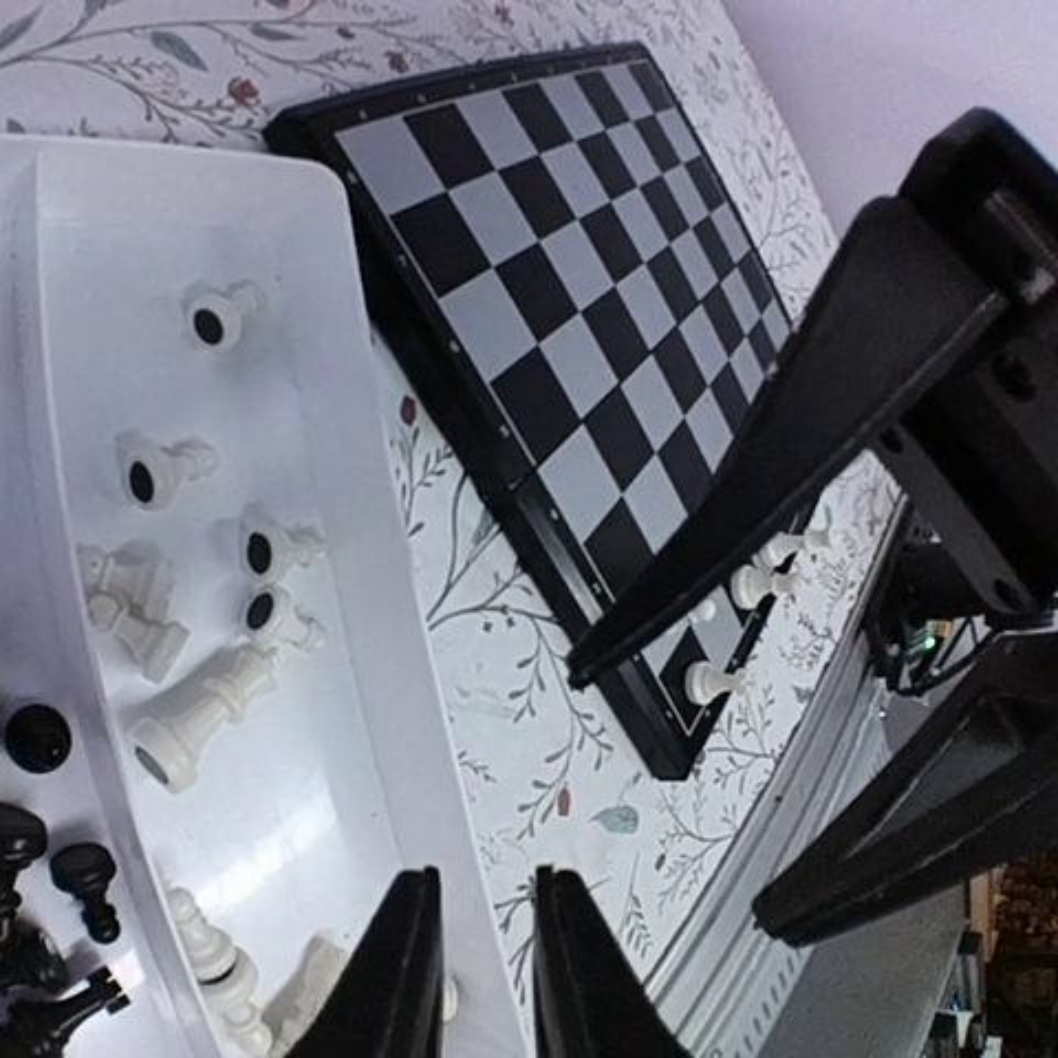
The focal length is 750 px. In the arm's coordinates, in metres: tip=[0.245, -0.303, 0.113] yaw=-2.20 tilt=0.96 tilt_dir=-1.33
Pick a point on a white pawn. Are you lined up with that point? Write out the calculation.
White pawn: pixel (153, 472)
Spot straight below the gripper: (201, 798)
Offset right in the picture ≈ -0.020 m
Offset up in the picture ≈ 0.080 m
Picture right, in the arm's axes = (cos(yaw), sin(yaw)) = (cos(-2.20), sin(-2.20)) = (-0.589, -0.808)
Picture up, in the arm's axes = (-sin(yaw), cos(yaw)) = (0.808, -0.589)
Move = offset right × picture right + offset up × picture up = -0.020 × (-0.589, -0.808) + 0.080 × (0.808, -0.589) = (0.076, -0.031) m
Goal = tip + move = (0.245, -0.303) + (0.076, -0.031) = (0.321, -0.334) m
Distance to move = √(0.076² + (-0.031)²) = 0.082 m
Lined up (within 0.02 m)? 0.082 ≥ 0.02, so no
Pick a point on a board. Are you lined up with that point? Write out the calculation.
Board: pixel (574, 303)
Spot straight below the gripper: (201, 798)
Offset right in the picture ≈ 0.125 m
Offset up in the picture ≈ 0.174 m
Picture right, in the arm's axes = (cos(yaw), sin(yaw)) = (cos(-2.20), sin(-2.20)) = (-0.589, -0.808)
Picture up, in the arm's axes = (-sin(yaw), cos(yaw)) = (0.808, -0.589)
Move = offset right × picture right + offset up × picture up = 0.125 × (-0.589, -0.808) + 0.174 × (0.808, -0.589) = (0.067, -0.203) m
Goal = tip + move = (0.245, -0.303) + (0.067, -0.203) = (0.312, -0.506) m
Distance to move = √(0.067² + (-0.203)²) = 0.214 m
Lined up (within 0.02 m)? 0.214 ≥ 0.02, so no
